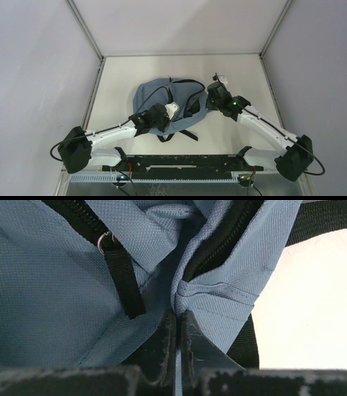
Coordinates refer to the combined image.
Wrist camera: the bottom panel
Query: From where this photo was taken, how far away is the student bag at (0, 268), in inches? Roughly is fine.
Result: The depth is 7 inches.
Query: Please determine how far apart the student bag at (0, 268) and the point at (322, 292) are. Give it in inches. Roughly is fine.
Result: Around 8 inches, point to point.
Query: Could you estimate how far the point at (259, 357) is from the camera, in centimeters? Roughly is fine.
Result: It's about 21 centimeters away.
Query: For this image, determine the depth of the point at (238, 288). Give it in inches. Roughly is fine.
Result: Looks like 6 inches.
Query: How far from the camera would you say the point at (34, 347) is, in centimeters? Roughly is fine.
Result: Roughly 18 centimeters from the viewpoint.
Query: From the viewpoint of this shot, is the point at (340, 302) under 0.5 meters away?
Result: yes
